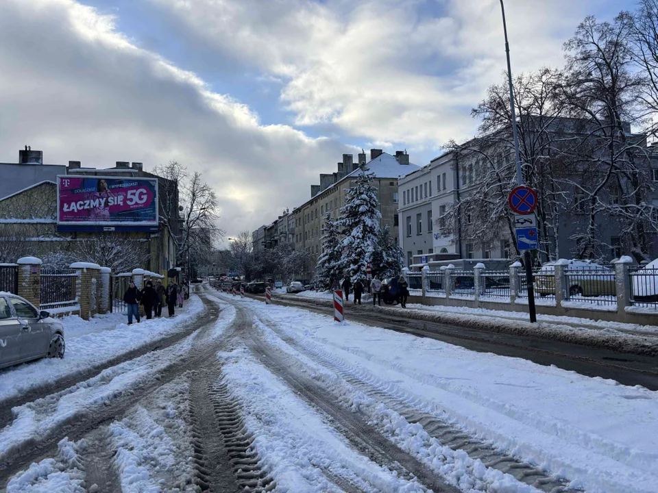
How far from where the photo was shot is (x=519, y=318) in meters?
18.4

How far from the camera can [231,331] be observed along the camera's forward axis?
55.8 ft

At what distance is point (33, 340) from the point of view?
9844 mm

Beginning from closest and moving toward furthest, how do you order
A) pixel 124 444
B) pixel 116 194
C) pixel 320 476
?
pixel 320 476 → pixel 124 444 → pixel 116 194

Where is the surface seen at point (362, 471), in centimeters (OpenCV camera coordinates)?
(29, 195, 448)

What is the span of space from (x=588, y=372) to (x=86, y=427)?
7.56 metres

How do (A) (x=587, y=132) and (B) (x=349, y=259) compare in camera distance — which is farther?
(B) (x=349, y=259)

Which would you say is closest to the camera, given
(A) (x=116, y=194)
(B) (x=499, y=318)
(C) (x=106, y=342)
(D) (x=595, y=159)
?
(C) (x=106, y=342)

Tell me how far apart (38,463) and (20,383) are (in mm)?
4378

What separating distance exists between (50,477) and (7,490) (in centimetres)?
34

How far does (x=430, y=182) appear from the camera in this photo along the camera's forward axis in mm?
52938

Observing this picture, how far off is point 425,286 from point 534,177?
30.5 feet

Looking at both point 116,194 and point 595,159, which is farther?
point 116,194

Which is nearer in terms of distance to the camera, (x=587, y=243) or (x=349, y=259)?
(x=587, y=243)

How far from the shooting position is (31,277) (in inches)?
636

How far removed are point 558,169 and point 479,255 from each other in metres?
16.3

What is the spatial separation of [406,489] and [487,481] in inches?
27.6

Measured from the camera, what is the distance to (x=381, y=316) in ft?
72.7

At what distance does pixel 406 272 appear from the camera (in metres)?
32.3

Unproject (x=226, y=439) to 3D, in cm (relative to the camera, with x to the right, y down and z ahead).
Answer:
(-109, 206, 552)

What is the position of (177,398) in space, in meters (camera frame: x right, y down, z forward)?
(-2.19, 2.19, 7.49)

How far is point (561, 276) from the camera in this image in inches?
734

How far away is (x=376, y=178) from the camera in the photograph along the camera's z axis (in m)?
68.9
